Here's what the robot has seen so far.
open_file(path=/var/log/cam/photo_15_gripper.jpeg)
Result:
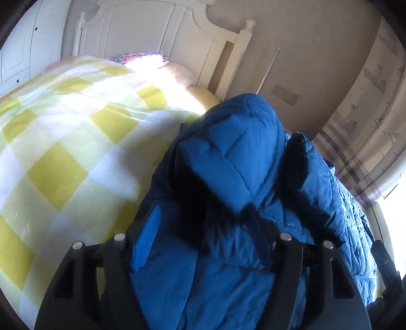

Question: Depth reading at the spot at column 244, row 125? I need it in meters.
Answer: 0.119 m

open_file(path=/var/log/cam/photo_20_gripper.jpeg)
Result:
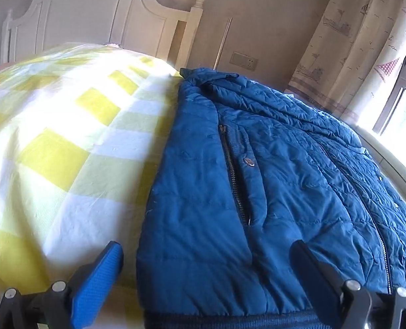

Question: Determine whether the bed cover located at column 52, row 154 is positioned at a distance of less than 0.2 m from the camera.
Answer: Yes

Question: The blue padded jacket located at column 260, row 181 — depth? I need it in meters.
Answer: 0.182 m

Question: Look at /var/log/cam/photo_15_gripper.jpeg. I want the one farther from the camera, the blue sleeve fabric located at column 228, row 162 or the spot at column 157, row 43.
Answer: The spot at column 157, row 43

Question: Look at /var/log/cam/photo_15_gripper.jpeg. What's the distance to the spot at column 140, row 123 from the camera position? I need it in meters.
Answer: 0.221 m

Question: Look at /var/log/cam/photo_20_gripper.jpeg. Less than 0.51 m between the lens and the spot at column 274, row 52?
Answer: No

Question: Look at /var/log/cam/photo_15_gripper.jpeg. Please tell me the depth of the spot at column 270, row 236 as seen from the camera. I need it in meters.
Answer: 0.075 m

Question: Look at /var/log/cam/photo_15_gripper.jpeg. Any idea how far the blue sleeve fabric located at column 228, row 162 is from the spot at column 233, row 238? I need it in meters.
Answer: 0.061 m

